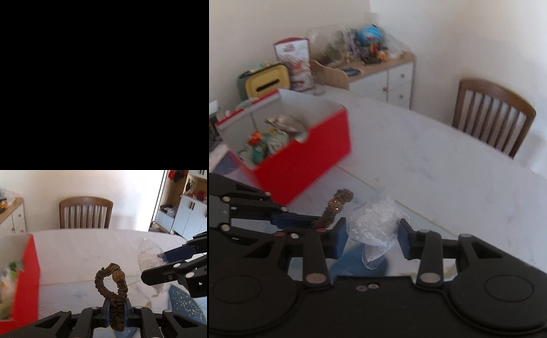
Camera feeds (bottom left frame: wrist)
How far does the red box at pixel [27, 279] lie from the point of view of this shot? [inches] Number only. 8.2
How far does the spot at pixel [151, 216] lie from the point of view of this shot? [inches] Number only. 54.9
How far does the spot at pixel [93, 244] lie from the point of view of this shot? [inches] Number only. 18.6
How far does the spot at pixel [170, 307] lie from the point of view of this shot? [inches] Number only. 10.7
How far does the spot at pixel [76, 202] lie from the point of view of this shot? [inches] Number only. 40.4
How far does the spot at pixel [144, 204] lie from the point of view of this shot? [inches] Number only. 50.8
